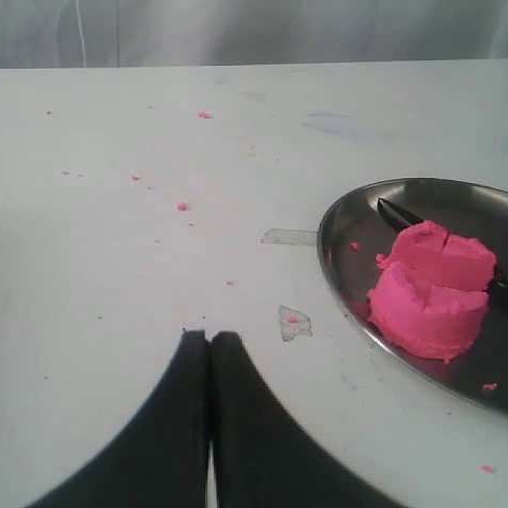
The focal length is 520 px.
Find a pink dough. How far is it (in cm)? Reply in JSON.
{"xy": [446, 259], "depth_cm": 36.7}
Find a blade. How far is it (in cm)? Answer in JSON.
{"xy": [394, 214], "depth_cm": 44.8}
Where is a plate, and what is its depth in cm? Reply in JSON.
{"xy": [505, 357], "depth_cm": 33.4}
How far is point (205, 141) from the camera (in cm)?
54.4
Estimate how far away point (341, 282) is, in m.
0.374
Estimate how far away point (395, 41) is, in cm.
79.4
